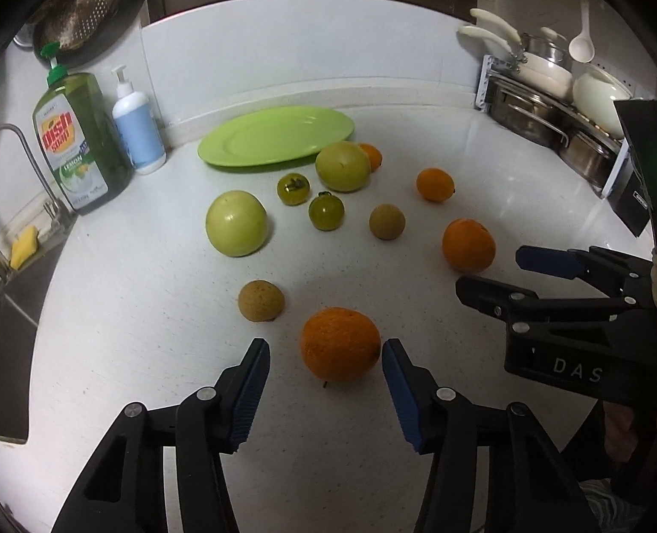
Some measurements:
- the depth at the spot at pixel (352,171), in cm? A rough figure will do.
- approximately 22 cm
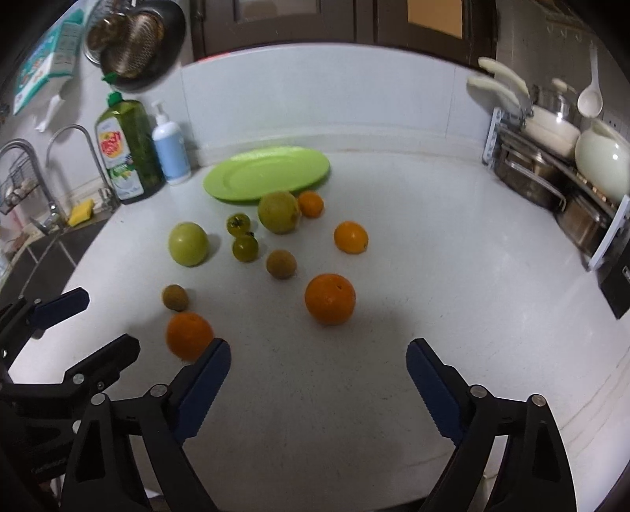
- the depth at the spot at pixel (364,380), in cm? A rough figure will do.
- approximately 17 cm
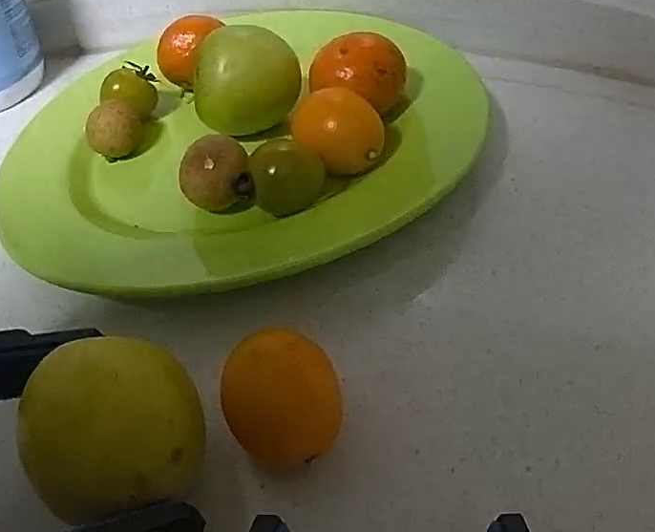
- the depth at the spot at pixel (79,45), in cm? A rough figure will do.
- approximately 39 cm
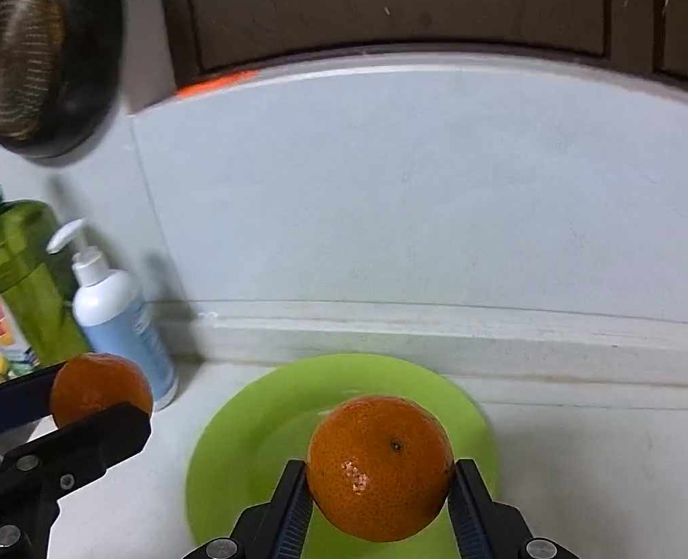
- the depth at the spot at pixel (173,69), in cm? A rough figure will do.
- approximately 33 cm
